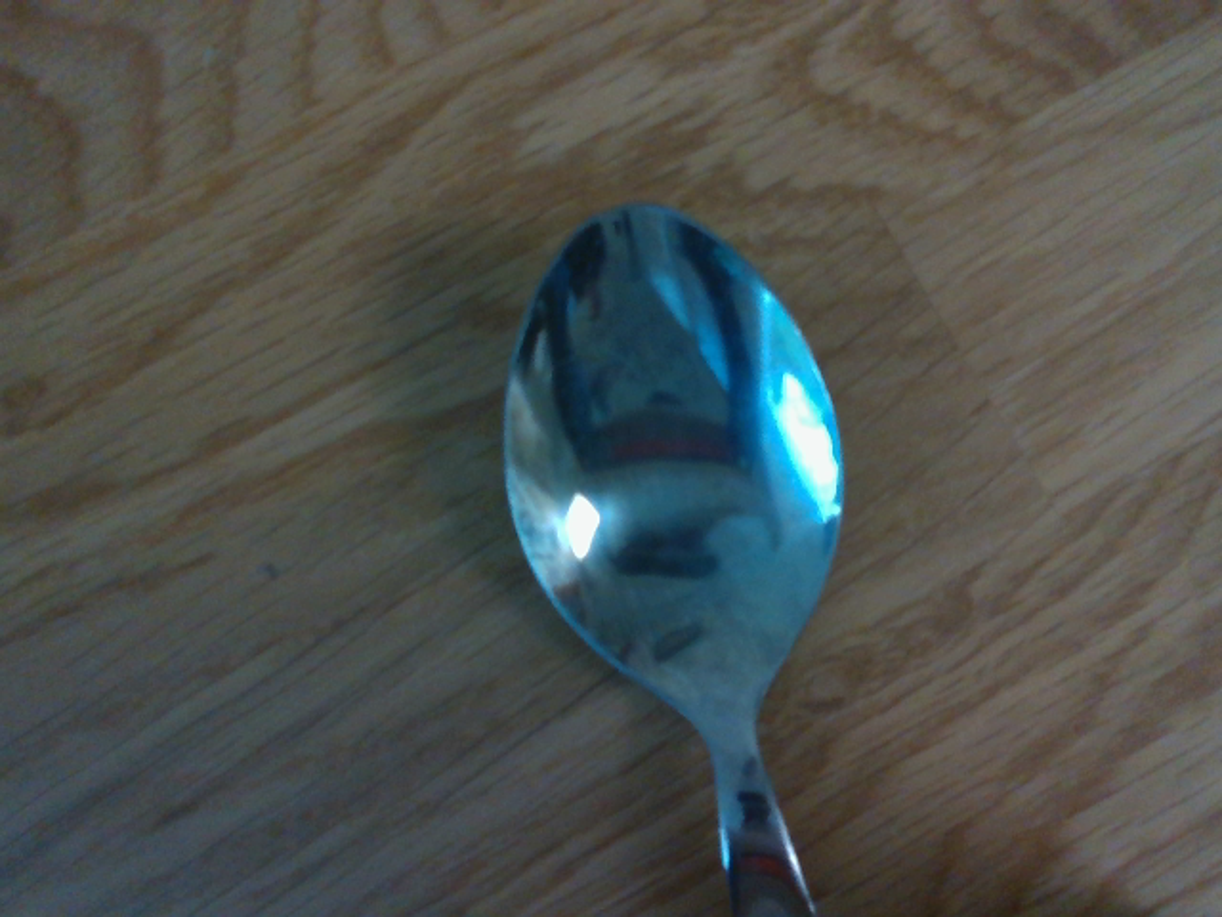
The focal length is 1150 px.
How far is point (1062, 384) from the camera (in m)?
0.159
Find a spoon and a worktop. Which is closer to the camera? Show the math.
Spoon: at (669, 480), depth ~ 13.5 cm
Worktop: at (230, 574), depth ~ 15.8 cm
Comparison: 13.5 < 15.8
Answer: spoon
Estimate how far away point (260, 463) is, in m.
0.160
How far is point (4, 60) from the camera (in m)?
0.170
